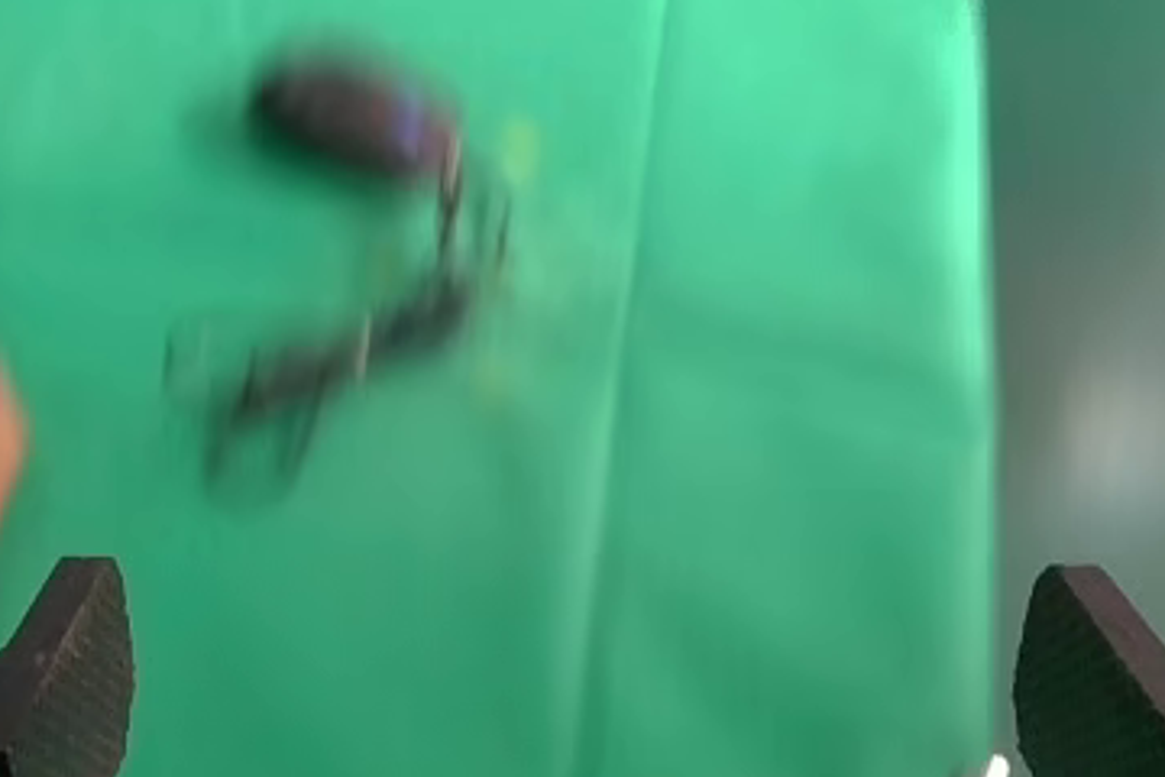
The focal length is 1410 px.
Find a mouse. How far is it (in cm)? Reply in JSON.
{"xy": [338, 105], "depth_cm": 63.5}
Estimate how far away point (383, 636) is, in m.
0.516
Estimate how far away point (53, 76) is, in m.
0.668
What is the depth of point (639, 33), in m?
0.689
